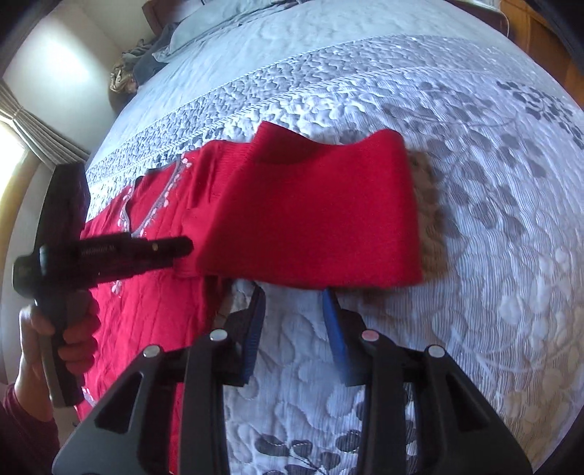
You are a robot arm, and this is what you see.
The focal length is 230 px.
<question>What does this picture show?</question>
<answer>A hand holds a black gripper near a red garment lying on a patterned quilted bedspread, with black gripper fingers in the foreground.</answer>
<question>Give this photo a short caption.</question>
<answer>Gripper over red cloth on a bed</answer>
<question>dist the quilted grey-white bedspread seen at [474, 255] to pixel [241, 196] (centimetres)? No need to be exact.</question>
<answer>17 cm</answer>
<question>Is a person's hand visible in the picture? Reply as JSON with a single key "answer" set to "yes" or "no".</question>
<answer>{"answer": "yes"}</answer>
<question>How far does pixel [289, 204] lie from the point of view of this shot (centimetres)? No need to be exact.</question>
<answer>15 cm</answer>
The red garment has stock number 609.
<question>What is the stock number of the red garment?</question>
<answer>The red garment's stock number is 609.</answer>
